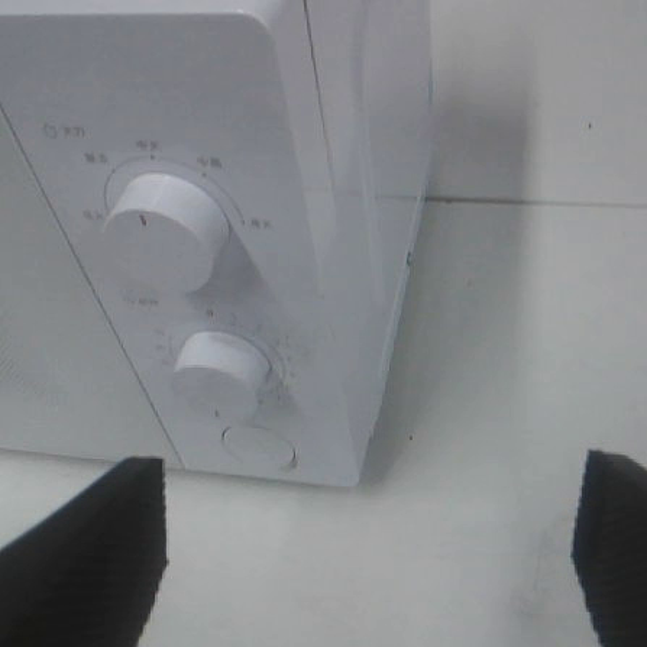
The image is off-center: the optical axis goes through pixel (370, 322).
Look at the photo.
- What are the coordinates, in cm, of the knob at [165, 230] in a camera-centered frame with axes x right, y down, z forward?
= -6.8, -2.9, 23.8
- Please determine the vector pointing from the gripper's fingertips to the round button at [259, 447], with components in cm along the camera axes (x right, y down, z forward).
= -5.5, 3.3, 23.6
